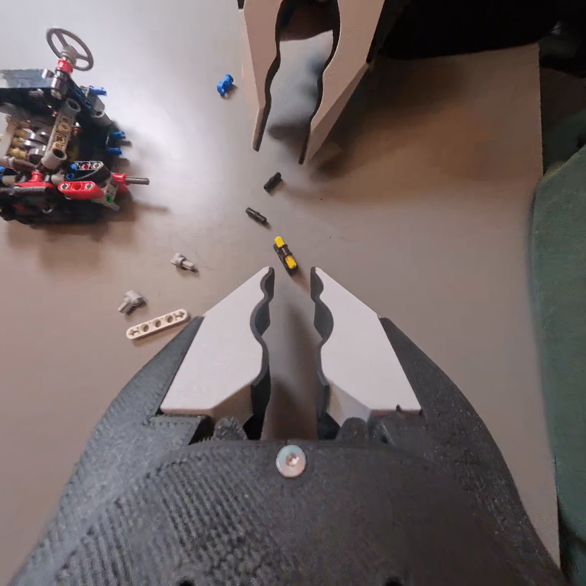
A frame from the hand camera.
Let me know the depth of the bench located at (412, 253). In centimeters, please. No need to be exact. Digits only.
Answer: 17
Let me know the depth of point (564, 152). In centimeters, please. No need to be exact. Digits only.
Answer: 19
Let me know the depth of point (445, 401). In centimeters, please. No need to be exact. Digits only.
Answer: 7
Let me know the depth of point (487, 235). In centimeters, please. No need to be exact. Digits only.
Answer: 17
